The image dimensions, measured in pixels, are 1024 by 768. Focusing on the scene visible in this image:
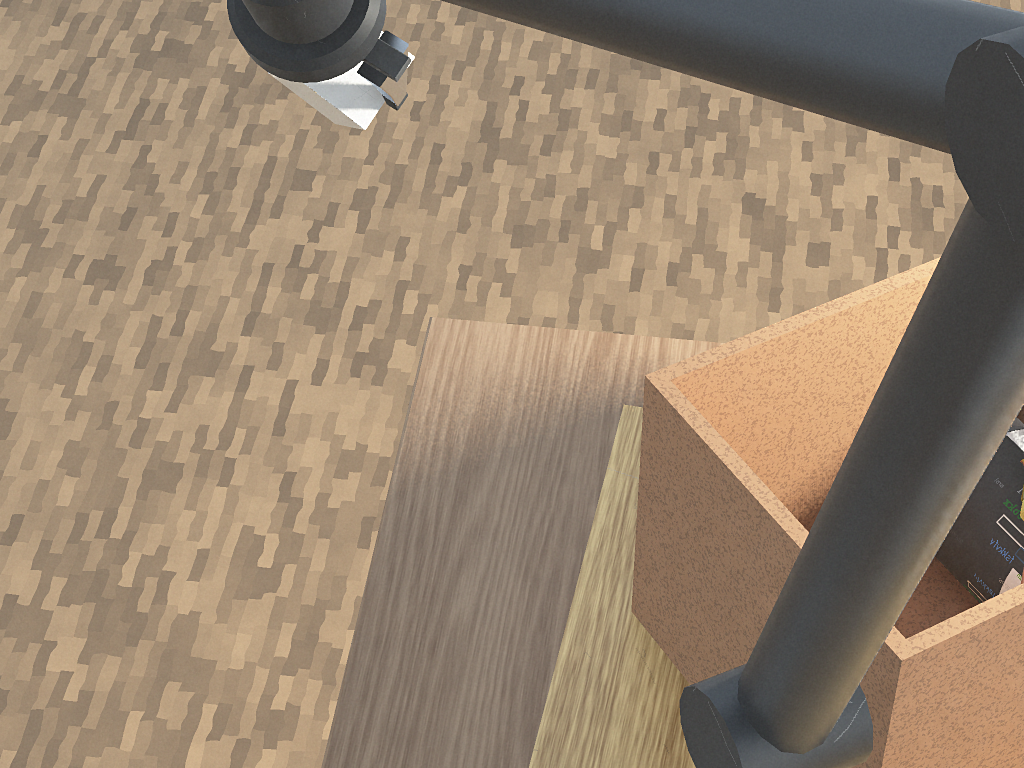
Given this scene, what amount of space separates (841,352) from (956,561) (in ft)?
0.42

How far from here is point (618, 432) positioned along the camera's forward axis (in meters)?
1.26

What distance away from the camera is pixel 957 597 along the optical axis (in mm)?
1162

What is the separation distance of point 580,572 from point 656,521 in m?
0.10

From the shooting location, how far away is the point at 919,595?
1163mm

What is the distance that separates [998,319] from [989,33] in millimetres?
81

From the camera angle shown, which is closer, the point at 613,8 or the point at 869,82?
the point at 869,82

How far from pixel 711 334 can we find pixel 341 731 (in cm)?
126.4

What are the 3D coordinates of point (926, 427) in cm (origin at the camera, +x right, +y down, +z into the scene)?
(12.3, 1.3, 65.5)

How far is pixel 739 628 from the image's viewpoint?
3.435 ft

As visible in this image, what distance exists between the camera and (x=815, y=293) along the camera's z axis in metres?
2.36

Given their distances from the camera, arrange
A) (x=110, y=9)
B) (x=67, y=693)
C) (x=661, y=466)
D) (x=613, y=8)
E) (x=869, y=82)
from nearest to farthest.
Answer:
(x=869, y=82)
(x=613, y=8)
(x=661, y=466)
(x=67, y=693)
(x=110, y=9)

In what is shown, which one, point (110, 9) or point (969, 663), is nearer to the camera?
point (969, 663)

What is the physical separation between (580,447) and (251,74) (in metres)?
1.50

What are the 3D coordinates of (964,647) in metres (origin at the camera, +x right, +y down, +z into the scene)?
(0.192, 0.112, 0.937)

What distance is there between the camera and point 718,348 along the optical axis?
1056 millimetres

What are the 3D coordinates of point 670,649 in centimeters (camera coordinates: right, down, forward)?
(8.1, 13.6, 113.0)

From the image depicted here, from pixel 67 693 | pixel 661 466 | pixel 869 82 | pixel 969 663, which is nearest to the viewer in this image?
pixel 869 82

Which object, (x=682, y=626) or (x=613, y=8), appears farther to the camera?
(x=682, y=626)

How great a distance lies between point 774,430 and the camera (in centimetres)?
110.9

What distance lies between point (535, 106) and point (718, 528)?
1.62 metres

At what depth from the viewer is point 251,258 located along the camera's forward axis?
2.40 m

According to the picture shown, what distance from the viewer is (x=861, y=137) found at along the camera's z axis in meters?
2.56
